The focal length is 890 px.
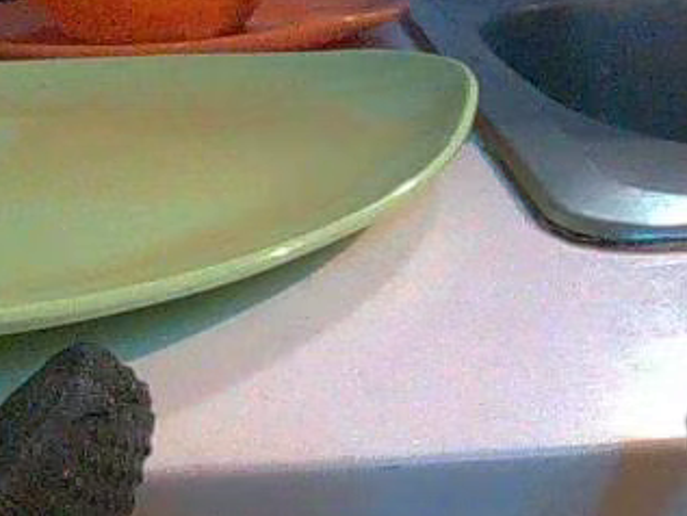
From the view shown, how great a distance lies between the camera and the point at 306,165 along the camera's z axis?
23.7 centimetres

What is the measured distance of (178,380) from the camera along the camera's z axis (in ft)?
0.479

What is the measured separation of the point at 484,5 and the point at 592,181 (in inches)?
12.46

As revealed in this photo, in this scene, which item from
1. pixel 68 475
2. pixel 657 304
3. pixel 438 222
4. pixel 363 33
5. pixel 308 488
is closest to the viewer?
pixel 68 475

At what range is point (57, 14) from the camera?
0.396 meters

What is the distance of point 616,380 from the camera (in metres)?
0.141

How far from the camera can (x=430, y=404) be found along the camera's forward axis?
13.9 cm

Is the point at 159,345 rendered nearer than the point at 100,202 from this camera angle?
Yes

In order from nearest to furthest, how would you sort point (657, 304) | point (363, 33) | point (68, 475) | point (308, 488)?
1. point (68, 475)
2. point (308, 488)
3. point (657, 304)
4. point (363, 33)

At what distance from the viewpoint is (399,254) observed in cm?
19.0

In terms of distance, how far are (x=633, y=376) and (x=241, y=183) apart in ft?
0.395

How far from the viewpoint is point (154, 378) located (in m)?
0.146

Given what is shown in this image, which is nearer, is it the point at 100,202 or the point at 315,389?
the point at 315,389

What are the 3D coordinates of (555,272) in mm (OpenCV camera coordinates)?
(44, 3, 180)

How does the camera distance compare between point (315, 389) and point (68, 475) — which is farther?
point (315, 389)

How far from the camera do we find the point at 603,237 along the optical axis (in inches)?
7.51

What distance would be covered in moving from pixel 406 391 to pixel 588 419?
0.029 m

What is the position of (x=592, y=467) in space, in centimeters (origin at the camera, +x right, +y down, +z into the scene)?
(3.7, 3.1, 12.7)

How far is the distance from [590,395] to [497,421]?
0.65 inches

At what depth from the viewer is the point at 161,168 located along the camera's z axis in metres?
0.241

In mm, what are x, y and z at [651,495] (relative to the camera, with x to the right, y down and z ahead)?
(46, 36, 128)

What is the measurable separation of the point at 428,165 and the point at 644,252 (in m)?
0.050

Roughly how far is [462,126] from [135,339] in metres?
0.090
